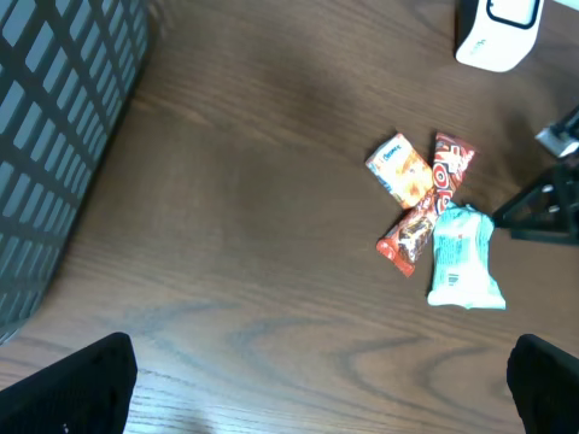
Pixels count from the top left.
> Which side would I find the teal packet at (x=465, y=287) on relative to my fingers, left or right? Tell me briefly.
Right.
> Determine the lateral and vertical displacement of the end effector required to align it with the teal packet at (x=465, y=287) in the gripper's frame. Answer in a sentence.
Move the gripper 16.7 centimetres to the right and 20.2 centimetres down.
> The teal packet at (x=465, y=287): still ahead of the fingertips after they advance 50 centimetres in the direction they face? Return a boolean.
false
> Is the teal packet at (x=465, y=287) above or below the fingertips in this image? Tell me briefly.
In the image, the teal packet at (x=465, y=287) is above the fingertips.
